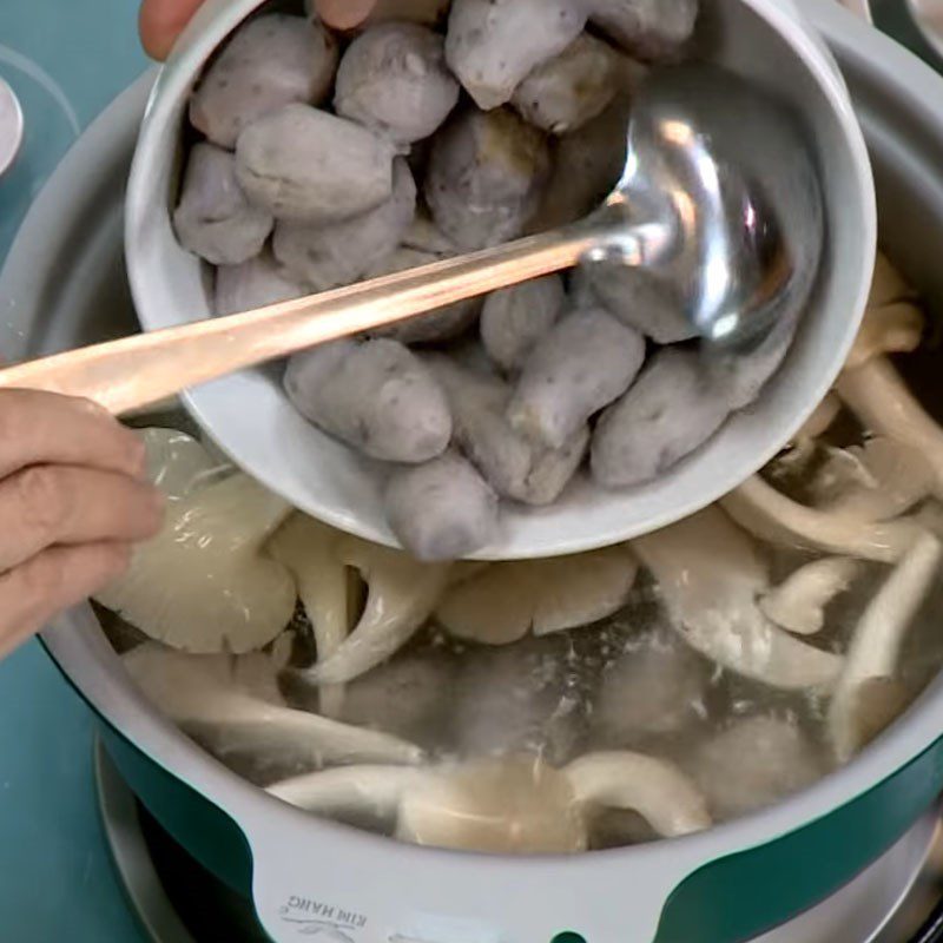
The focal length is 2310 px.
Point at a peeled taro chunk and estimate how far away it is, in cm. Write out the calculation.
Pixel: (371, 399)
Endpoints: (289, 361), (450, 435)
Size in the image = sqrt((450 - 289)^2 + (435 - 361)^2) = 177 px
Actual size: about 4.4 cm
Depth = focal length * actual size / size in the image = 2310 * 4.4 / 177 = 57.4 cm
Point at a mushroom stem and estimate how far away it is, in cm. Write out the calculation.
Pixel: (252, 709)
Endpoints: (123, 659), (420, 760)
Size in the image = sqrt((420 - 123)^2 + (760 - 659)^2) = 314 px
Actual size: about 8.1 cm
Depth = focal length * actual size / size in the image = 2310 * 8.1 / 314 = 59.6 cm
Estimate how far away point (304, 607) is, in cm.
62.1
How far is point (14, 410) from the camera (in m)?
0.469
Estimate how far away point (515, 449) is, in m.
0.574
